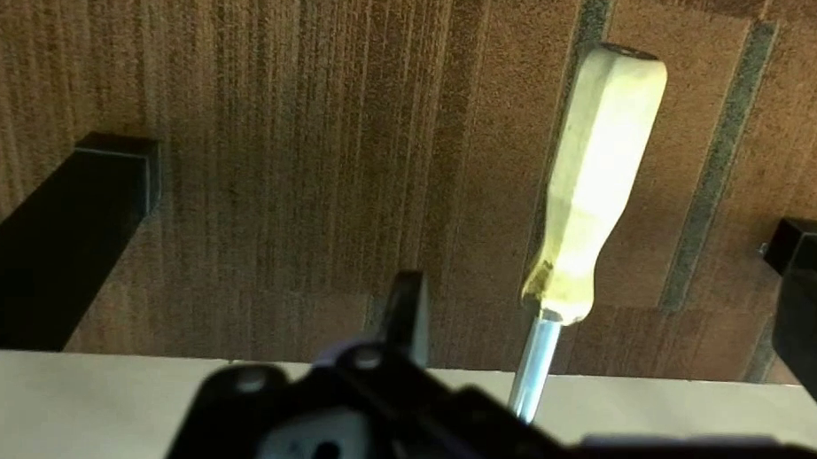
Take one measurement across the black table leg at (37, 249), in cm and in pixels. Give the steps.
Actual size ≈ 14.3 cm
Endpoints: (5, 218), (92, 302)
Size in the image = √((92 - 5)² + (302 - 218)²) = 121 px
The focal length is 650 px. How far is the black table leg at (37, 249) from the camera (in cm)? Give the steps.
Distance from the camera = focal length · actual size / size in the image = 650 · 14.3 / 121 = 76.8 cm
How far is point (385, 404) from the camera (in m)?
0.102
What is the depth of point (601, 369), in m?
1.458
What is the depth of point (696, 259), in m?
1.371
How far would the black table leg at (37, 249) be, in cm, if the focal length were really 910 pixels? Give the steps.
Distance from the camera = focal length · actual size / size in the image = 910 · 14.3 / 121 = 107.5 cm
